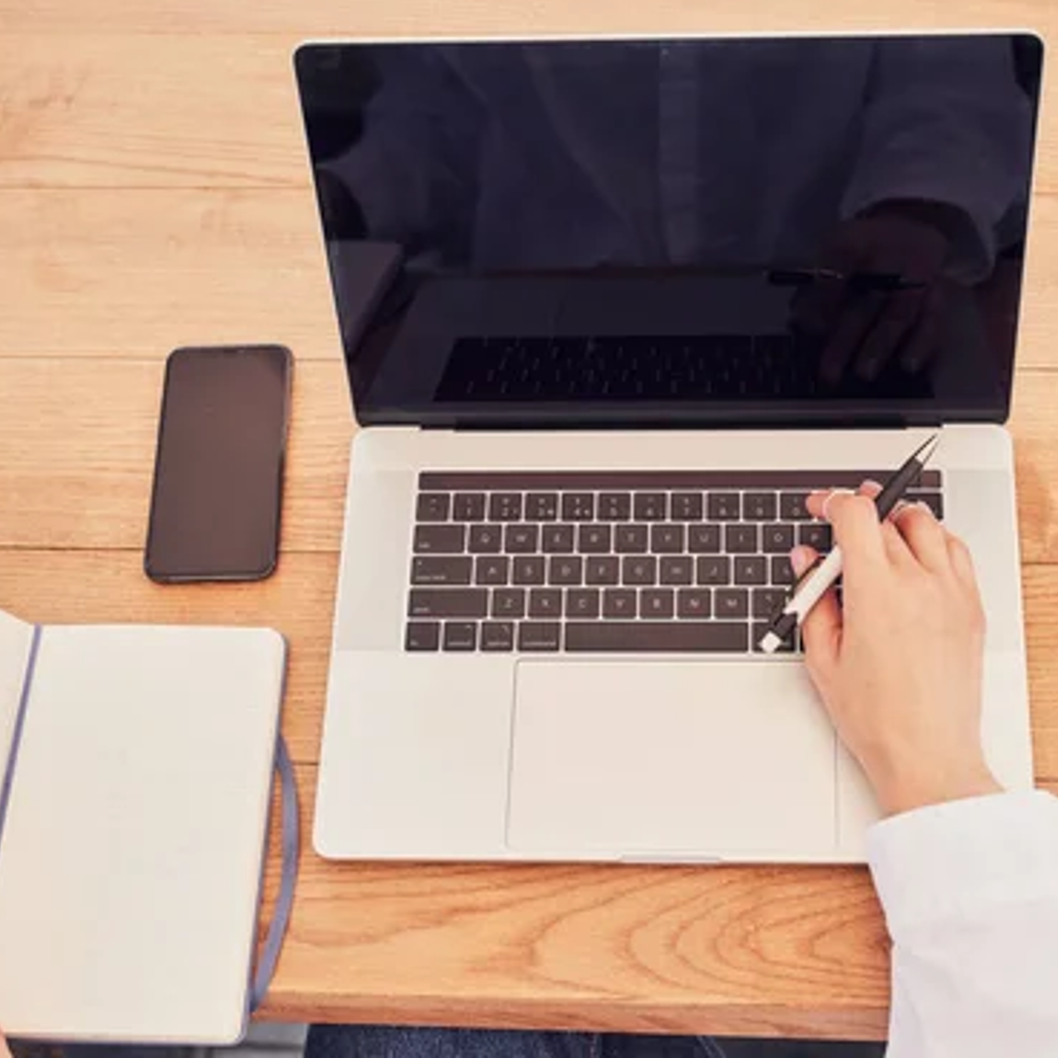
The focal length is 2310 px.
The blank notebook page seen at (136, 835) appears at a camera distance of 1.1 meters.
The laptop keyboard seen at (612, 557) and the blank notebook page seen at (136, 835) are 0.3 meters apart.
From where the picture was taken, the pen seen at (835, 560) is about 1.1 meters away.
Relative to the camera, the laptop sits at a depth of 1.2 meters.
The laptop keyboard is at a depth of 1.2 meters.
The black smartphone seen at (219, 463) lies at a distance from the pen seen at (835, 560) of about 0.3 meters.
